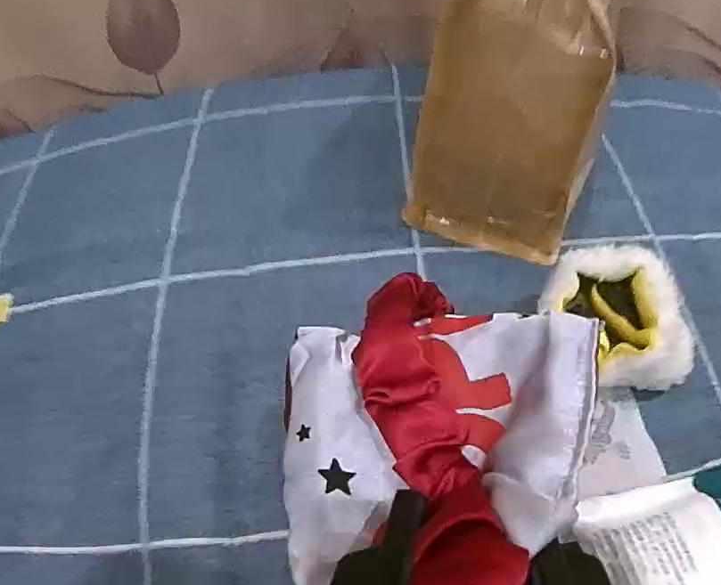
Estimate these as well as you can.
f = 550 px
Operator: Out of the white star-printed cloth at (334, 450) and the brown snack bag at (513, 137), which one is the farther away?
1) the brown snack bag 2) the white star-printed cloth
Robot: 1
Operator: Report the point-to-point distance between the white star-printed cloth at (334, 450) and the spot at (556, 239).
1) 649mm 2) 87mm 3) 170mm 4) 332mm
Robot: 3
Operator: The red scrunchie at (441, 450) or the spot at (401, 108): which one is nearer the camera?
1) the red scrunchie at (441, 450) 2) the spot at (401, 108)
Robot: 1
